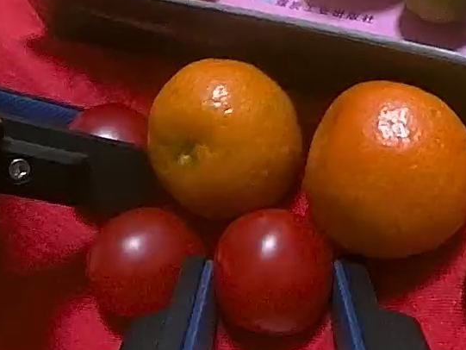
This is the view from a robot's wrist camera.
1. Starting above the orange at pixel column 394, row 171, does the gripper need to move right in the image to reach the smaller red tomato at pixel column 270, row 276?
no
2. Suppose the orange at pixel column 394, row 171 and the smaller red tomato at pixel column 270, row 276 trade spots. Would the orange at pixel column 394, row 171 then be the one farther right in the image?
no
3. In image coordinates where y increases downward, which object has the smaller y value: the smaller red tomato at pixel column 270, row 276 or the orange at pixel column 394, row 171?
the orange
4. If the image were displayed upside down on a monitor, which of the smaller red tomato at pixel column 270, row 276 or the orange at pixel column 394, row 171 would a viewer see further down the screen?
the orange
